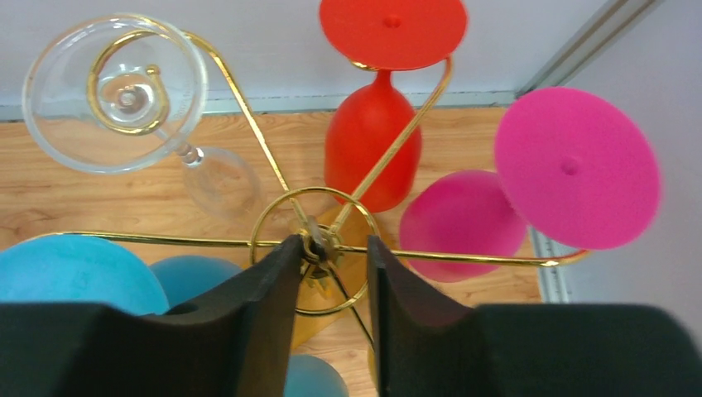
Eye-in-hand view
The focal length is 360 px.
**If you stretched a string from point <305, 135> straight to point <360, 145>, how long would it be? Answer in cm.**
27.1

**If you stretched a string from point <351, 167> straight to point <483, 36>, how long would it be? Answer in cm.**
29.8

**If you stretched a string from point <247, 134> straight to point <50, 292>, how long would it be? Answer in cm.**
40.9

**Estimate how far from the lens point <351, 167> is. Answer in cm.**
27.0

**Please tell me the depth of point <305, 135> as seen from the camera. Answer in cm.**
51.0

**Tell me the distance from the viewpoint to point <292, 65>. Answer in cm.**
47.2

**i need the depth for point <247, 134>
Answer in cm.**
50.4

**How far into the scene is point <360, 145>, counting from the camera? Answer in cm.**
25.3

